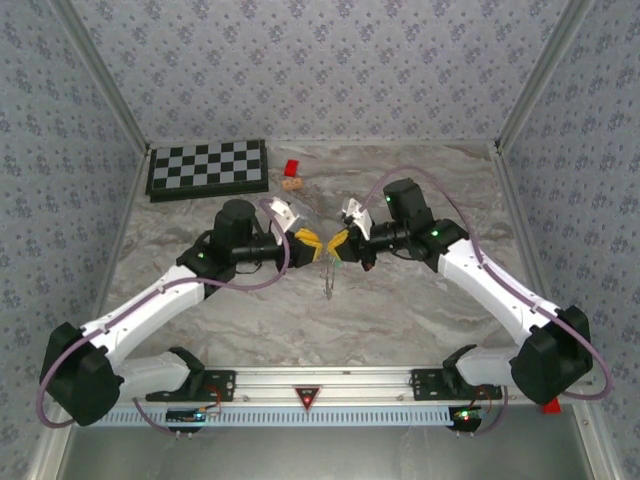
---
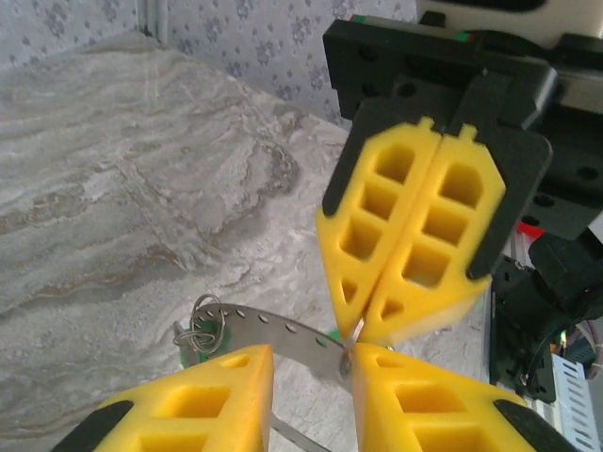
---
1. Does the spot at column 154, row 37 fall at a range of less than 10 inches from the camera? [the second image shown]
no
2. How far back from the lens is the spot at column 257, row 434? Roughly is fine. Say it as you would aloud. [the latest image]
three inches
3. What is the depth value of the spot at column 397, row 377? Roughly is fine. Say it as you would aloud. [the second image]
three inches
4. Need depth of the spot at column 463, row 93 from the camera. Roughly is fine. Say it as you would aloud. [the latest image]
four inches
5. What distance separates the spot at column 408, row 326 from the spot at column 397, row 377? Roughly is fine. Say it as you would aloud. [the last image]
one inch
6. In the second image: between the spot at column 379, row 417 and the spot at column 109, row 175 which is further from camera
the spot at column 109, row 175
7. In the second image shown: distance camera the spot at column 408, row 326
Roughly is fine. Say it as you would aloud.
four inches
